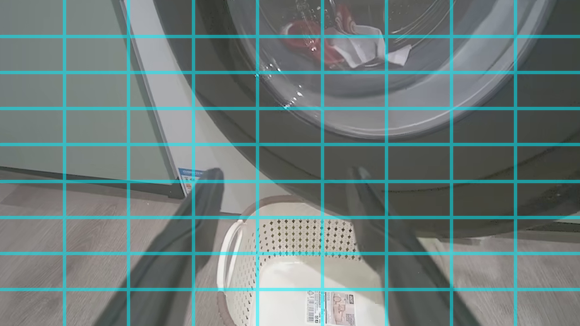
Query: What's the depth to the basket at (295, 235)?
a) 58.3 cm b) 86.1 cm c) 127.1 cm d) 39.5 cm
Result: a) 58.3 cm
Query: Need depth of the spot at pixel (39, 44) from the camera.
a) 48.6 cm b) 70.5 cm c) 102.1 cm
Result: a) 48.6 cm
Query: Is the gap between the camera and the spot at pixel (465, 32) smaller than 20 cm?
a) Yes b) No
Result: b) No
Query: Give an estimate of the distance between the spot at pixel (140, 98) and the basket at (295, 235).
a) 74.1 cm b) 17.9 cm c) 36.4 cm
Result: c) 36.4 cm
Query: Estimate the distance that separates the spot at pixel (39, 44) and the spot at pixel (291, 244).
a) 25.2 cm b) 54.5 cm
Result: b) 54.5 cm
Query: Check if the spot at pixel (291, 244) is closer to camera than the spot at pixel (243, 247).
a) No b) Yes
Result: a) No
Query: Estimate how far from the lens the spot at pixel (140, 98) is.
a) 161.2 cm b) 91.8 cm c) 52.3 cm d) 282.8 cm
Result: c) 52.3 cm
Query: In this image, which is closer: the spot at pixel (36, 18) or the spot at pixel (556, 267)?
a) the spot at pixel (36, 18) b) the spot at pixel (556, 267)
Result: a) the spot at pixel (36, 18)
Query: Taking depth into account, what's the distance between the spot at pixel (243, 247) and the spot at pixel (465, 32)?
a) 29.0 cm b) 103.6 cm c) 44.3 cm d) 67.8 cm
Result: c) 44.3 cm
